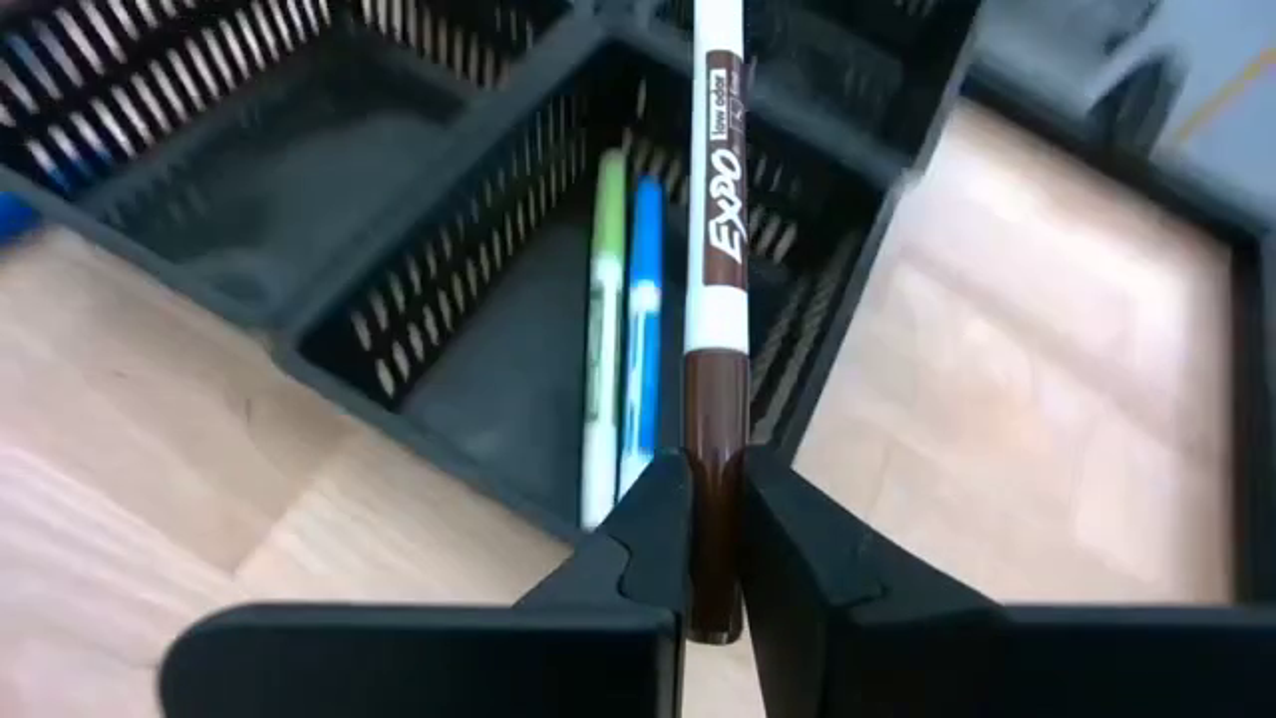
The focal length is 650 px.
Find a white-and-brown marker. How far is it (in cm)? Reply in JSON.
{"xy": [714, 352], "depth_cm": 11.1}
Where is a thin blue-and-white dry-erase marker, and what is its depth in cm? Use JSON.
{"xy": [640, 419], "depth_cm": 19.1}
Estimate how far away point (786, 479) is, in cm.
9.0
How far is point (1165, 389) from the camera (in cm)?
27.8
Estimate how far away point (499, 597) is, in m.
0.180
